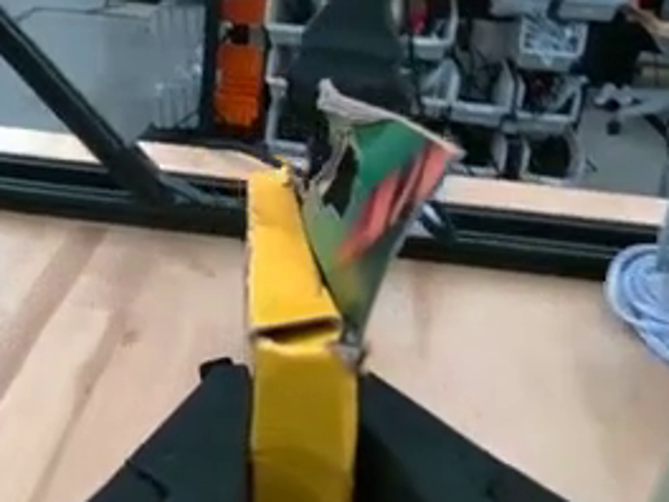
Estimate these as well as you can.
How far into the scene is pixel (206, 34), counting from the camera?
I'd say 104.9 inches.

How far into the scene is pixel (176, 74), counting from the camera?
I'd say 111.5 inches.

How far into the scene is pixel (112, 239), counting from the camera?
I'd say 24.2 inches.

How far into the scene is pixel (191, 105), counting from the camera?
I'd say 112.3 inches.

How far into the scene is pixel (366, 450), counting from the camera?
I'd say 3.3 inches.

